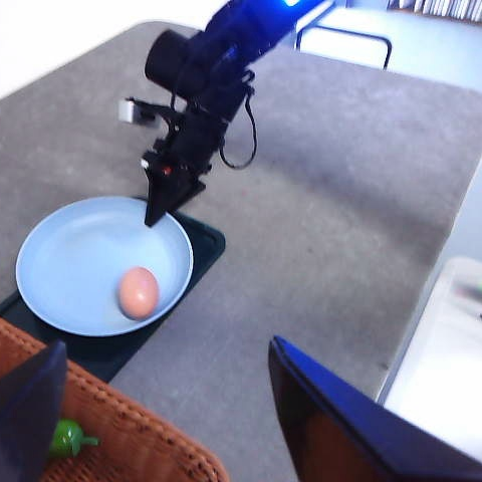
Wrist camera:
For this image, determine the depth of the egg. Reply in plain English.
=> That's 0.502m.
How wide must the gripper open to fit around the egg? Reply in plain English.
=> Around 0.043m, I'd say.
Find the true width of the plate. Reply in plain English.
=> Maybe 0.204m.
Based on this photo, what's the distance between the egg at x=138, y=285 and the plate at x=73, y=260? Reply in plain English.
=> roughly 0.110m
